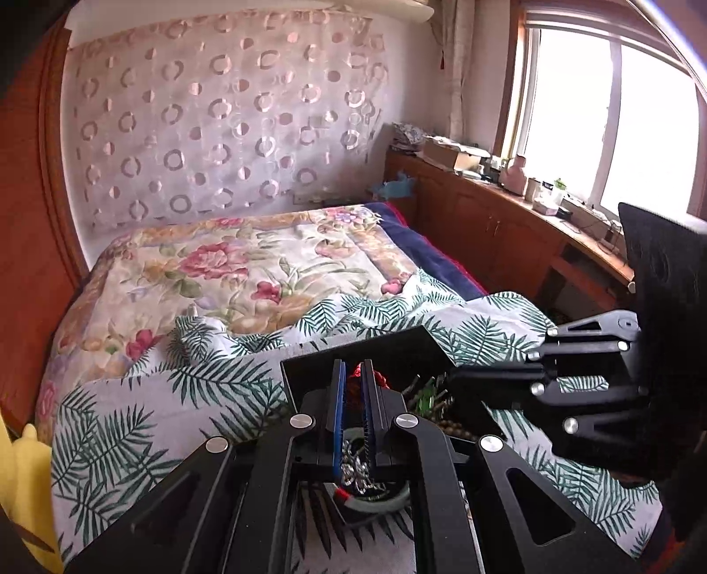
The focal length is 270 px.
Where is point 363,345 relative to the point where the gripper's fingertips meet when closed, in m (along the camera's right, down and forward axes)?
(0.009, 0.001, 0.086)

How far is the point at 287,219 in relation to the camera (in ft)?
3.934

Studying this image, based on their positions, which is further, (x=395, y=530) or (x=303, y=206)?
(x=303, y=206)

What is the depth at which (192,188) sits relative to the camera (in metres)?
1.499

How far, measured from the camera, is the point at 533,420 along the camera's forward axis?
0.097 meters

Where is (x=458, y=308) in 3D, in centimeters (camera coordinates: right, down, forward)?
(14.5, 1.1, 35.3)

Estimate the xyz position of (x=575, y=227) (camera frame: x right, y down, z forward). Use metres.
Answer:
(1.195, -0.393, 1.057)

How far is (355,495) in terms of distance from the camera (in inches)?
5.98

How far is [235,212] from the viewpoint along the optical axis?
175.6 centimetres

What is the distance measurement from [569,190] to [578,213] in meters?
0.218

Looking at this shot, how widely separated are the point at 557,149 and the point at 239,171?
211.8cm

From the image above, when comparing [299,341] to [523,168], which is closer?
[299,341]

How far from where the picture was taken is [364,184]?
2.024m

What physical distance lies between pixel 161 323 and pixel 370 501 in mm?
724

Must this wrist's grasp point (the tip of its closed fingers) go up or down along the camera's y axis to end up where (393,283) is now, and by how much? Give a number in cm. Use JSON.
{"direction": "up", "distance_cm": 8.8}

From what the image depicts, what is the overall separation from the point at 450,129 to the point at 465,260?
1015 mm

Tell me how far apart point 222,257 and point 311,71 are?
145.1 cm

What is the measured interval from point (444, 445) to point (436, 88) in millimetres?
2386

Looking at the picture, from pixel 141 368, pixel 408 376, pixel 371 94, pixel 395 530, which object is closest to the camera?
pixel 395 530

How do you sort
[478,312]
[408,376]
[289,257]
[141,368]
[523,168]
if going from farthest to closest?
[523,168], [289,257], [141,368], [478,312], [408,376]

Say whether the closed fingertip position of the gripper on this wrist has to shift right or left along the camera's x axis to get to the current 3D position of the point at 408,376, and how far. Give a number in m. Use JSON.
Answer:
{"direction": "right", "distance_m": 0.049}

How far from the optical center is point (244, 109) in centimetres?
133.6

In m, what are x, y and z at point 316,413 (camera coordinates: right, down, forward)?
(-0.013, 0.039, 0.088)

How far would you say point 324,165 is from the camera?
5.949 ft

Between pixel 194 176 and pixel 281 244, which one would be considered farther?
pixel 194 176

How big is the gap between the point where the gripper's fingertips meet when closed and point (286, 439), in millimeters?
62

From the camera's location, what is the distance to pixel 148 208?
4.598 feet
